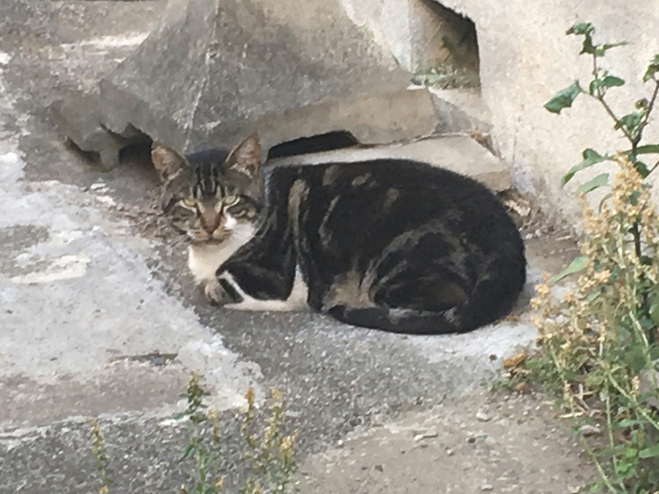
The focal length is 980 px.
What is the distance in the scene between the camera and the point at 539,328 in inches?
102

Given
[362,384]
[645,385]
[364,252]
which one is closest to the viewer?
[645,385]

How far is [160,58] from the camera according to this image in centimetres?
436

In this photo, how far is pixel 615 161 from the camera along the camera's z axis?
9.09 ft

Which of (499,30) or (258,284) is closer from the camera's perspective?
(258,284)

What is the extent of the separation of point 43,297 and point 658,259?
2.22 metres

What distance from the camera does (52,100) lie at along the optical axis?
539 centimetres

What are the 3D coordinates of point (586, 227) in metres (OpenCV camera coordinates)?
(0.64, -0.05, 2.45)

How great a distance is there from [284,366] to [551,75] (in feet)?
5.59

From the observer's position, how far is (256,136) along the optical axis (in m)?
3.46

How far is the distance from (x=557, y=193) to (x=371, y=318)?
45.3 inches

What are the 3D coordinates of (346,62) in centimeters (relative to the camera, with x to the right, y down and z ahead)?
(7, -79, 421)

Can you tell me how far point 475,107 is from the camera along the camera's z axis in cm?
461

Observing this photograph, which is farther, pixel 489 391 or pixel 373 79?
pixel 373 79

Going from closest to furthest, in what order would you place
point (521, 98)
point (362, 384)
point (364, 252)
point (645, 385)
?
point (645, 385) → point (362, 384) → point (364, 252) → point (521, 98)

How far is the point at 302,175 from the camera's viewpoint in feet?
12.1

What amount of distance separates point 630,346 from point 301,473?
879mm

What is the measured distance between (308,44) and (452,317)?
1565 mm

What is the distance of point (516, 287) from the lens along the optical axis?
10.7 ft

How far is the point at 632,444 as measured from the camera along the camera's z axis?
7.49 ft

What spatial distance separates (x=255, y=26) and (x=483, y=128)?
1.15 metres

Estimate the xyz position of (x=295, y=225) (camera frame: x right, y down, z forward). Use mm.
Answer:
(-125, -78, 3574)

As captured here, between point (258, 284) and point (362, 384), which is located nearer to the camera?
point (362, 384)
